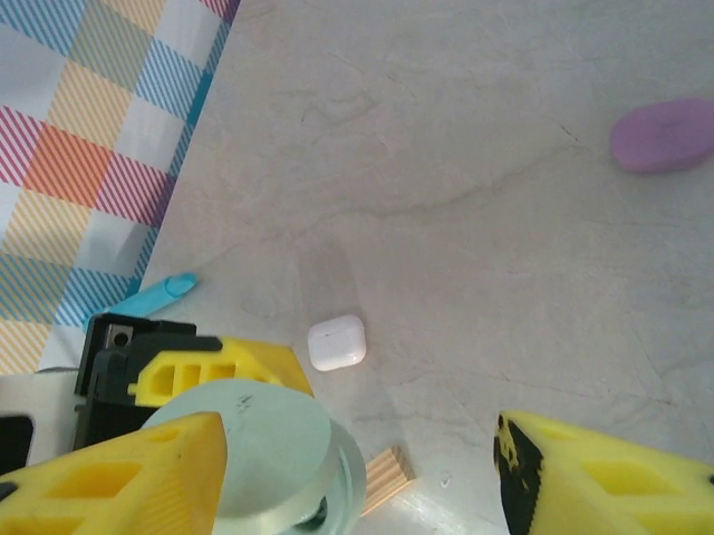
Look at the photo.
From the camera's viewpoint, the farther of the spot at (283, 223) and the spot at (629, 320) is the spot at (283, 223).
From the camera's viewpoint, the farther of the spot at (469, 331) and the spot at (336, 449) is the spot at (469, 331).
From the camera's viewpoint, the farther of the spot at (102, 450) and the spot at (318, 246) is the spot at (318, 246).
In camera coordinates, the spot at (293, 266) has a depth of 18.5 inches.
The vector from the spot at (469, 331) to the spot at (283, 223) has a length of 9.7 inches.
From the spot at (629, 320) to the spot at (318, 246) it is 11.1 inches.
